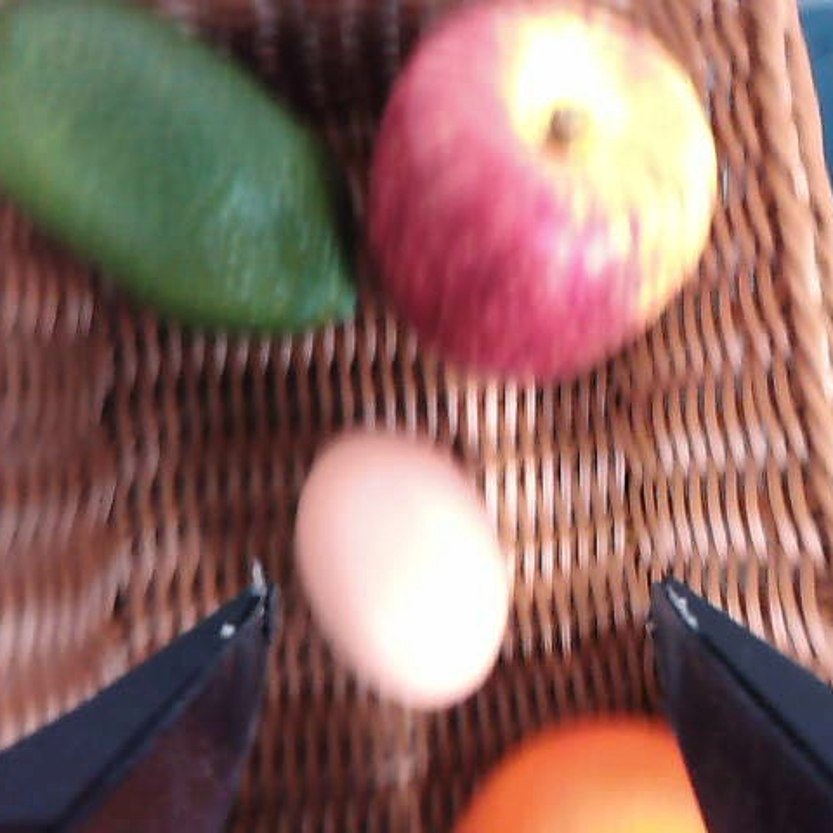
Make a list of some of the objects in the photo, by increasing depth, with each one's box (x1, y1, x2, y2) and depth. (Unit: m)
red apple: [370, 3, 717, 380], 0.139 m
brown egg: [295, 432, 510, 708], 0.158 m
orange fruit: [455, 717, 706, 833], 0.158 m

